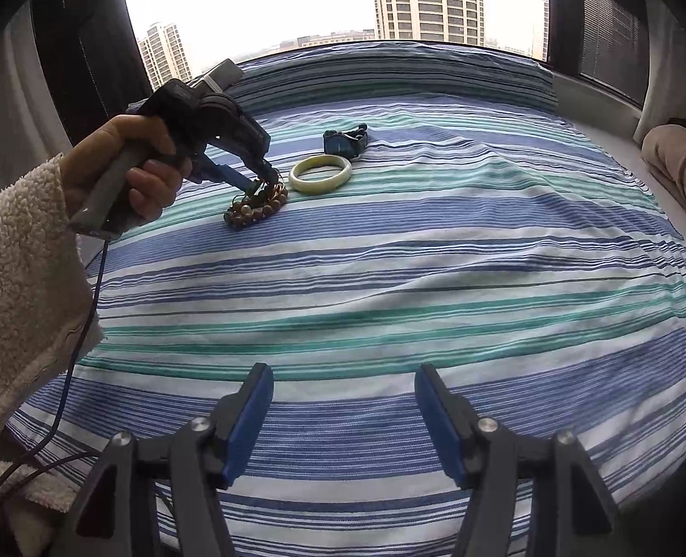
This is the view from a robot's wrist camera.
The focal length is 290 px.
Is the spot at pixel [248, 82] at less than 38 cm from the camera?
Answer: no
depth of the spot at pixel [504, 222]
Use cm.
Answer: about 25 cm
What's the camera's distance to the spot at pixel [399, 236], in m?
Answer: about 0.25 m
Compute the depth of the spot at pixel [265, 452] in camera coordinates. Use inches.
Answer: about 6 in
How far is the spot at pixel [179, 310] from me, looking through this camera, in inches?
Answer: about 9 in
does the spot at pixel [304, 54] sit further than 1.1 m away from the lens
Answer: no
